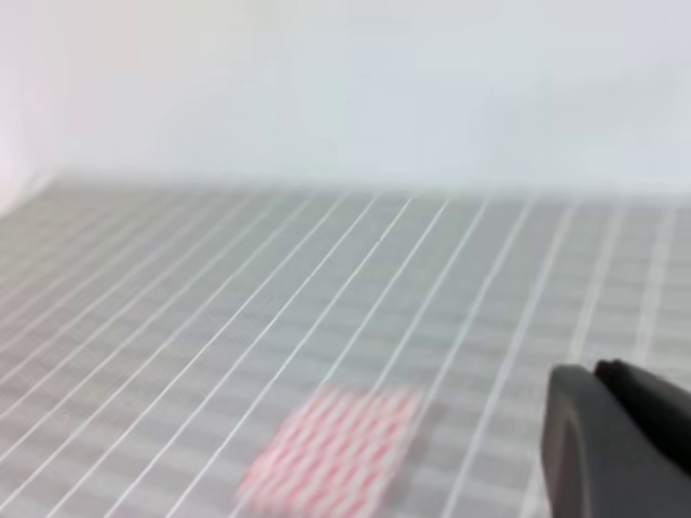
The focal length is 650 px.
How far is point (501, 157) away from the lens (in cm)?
74.1

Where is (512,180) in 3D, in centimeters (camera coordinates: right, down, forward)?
(20.3, -11.1, 75.2)

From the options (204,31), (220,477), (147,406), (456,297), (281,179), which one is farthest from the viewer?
(281,179)

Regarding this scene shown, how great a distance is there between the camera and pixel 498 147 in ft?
2.415

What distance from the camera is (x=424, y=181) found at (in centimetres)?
80.3

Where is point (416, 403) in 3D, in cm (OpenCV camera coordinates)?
(6.5, 9.9, 52.2)

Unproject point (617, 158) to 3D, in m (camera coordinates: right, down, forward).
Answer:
(0.294, -0.125, 0.687)

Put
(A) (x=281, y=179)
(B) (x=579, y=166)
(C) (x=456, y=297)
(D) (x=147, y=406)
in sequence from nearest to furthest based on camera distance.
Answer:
1. (D) (x=147, y=406)
2. (C) (x=456, y=297)
3. (B) (x=579, y=166)
4. (A) (x=281, y=179)

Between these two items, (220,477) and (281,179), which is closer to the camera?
(220,477)

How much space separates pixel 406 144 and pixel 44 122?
0.596 metres

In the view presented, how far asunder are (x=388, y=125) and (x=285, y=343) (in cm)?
31.2

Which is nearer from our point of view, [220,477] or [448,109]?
[220,477]

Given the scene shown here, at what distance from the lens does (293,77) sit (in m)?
0.800

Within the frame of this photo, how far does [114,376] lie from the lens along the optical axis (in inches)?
24.53

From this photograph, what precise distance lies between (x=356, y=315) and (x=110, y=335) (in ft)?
0.852

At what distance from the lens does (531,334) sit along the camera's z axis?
569mm

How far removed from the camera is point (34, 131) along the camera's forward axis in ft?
3.454

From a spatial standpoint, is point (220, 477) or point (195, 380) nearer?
point (220, 477)

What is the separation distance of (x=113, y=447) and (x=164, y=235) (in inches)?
14.87

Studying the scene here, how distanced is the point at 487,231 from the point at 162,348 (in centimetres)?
36.7

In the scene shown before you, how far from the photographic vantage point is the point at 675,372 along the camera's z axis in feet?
1.650

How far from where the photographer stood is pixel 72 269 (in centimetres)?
82.7

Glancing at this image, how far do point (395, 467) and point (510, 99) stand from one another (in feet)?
1.384
